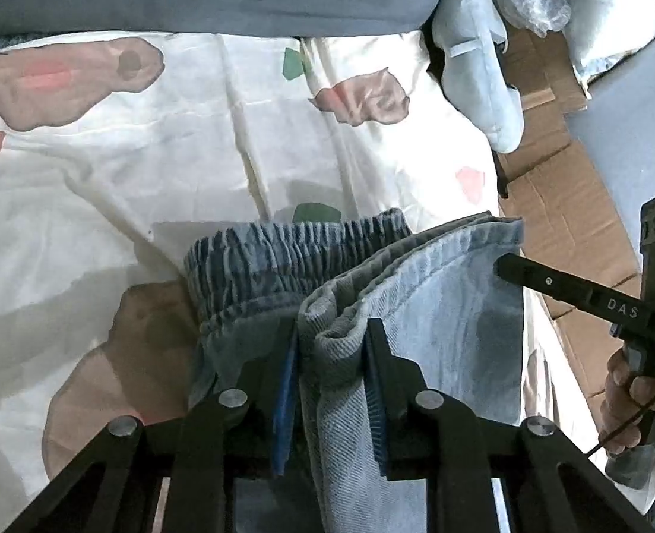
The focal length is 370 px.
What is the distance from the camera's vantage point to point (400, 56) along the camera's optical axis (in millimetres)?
403

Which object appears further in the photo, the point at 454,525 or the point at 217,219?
the point at 217,219

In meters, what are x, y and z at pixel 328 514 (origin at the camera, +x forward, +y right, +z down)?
(0.118, 0.001, 0.096)

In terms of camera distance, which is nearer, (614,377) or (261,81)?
(614,377)

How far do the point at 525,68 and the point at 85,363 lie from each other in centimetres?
72.2

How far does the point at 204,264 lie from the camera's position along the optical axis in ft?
0.580

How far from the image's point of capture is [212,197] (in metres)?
0.233

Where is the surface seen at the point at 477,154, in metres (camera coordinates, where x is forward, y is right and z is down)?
(0.445, 0.202, -0.146)

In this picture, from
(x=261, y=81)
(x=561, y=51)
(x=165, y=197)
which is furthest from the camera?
(x=561, y=51)

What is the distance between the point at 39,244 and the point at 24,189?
37 mm

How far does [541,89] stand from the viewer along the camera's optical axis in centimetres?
51.1

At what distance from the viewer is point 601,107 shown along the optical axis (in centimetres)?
50.1

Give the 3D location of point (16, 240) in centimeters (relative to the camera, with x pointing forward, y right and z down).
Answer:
(14.3, -16.5, -0.9)

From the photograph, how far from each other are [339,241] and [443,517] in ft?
0.548

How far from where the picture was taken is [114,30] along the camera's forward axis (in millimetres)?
237

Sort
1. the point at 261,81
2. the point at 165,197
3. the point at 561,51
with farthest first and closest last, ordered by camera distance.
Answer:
the point at 561,51 → the point at 261,81 → the point at 165,197

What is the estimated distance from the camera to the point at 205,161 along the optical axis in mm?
241

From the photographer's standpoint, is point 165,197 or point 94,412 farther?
point 165,197

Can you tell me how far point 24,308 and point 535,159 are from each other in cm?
74.8

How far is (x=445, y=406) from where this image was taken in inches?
2.98

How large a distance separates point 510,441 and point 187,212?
0.209m

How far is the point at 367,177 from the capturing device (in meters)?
0.373

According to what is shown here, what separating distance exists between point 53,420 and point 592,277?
0.787 m
